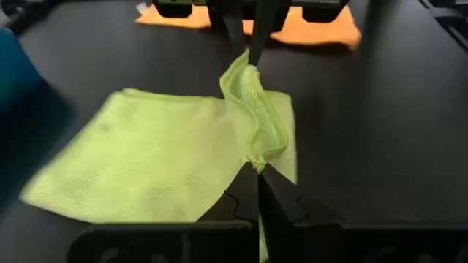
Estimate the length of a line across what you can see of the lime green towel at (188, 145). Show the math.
Real size ≈ 27.1 cm
Edge pixels: (21, 196), (292, 115)
Size in the image = √((292 − 21)² + (196 − 115)²) = 283 px
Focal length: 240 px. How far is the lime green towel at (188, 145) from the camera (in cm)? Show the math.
Distance = focal length × real size ÷ size in the image = 240 × 27.1 ÷ 283 = 23.0 cm
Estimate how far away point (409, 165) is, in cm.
19.5
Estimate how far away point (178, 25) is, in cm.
40.1
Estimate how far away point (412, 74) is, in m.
0.266
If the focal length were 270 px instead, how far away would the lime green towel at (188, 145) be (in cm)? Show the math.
Distance = focal length × real size ÷ size in the image = 270 × 27.1 ÷ 283 = 25.9 cm
